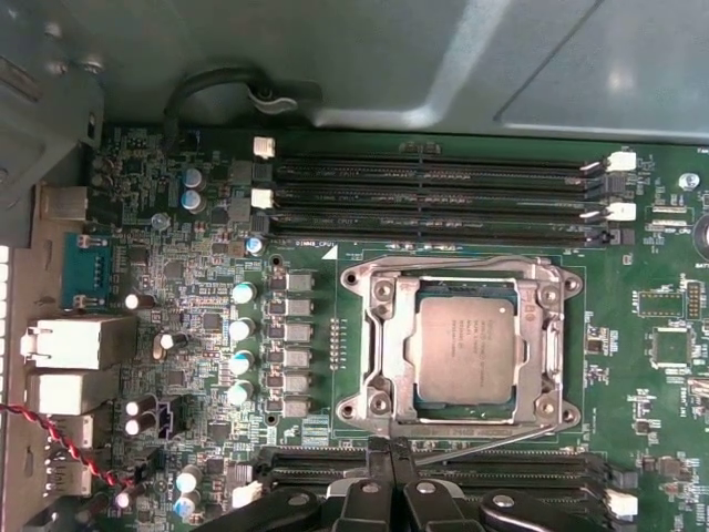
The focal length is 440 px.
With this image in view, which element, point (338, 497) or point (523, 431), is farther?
point (523, 431)

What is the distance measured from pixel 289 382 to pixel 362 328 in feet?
0.121

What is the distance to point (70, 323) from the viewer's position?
15.4 centimetres

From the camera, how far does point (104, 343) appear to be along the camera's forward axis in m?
0.158

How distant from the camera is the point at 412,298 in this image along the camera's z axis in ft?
0.585

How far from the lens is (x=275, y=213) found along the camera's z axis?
0.598ft

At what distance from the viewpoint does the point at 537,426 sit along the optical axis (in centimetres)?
18.3

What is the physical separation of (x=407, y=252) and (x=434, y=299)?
24mm

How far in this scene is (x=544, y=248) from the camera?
0.614 feet

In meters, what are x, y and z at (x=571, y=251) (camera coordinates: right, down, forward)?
(0.093, -0.009, 0.188)

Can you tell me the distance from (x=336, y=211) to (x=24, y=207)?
0.113m

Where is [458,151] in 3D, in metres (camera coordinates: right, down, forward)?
(0.044, -0.052, 0.188)

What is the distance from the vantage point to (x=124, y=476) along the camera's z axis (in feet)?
0.537

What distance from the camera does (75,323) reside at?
0.506 ft

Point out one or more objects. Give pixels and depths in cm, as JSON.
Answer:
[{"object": "thin springy cpu cover", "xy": [551, 333], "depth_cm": 18.1}]

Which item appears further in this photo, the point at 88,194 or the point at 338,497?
the point at 88,194

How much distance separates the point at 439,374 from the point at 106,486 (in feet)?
0.465

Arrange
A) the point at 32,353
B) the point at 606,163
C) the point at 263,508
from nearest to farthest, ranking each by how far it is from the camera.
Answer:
the point at 263,508 → the point at 32,353 → the point at 606,163
